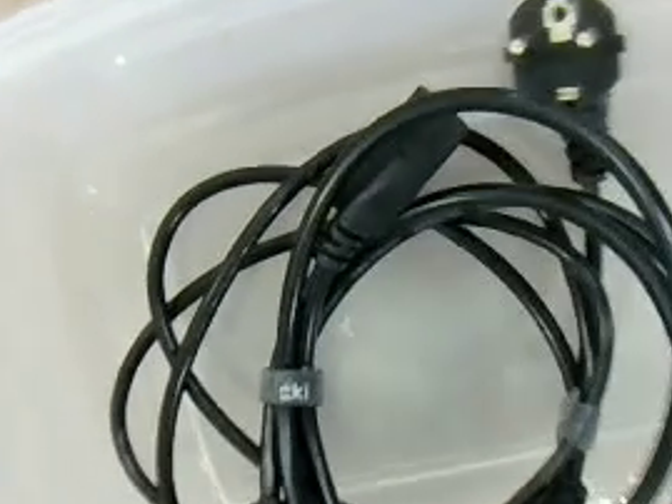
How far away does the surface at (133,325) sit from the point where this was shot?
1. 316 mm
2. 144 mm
1
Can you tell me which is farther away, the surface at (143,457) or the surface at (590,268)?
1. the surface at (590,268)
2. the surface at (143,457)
2
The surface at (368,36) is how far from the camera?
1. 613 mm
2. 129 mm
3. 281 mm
3
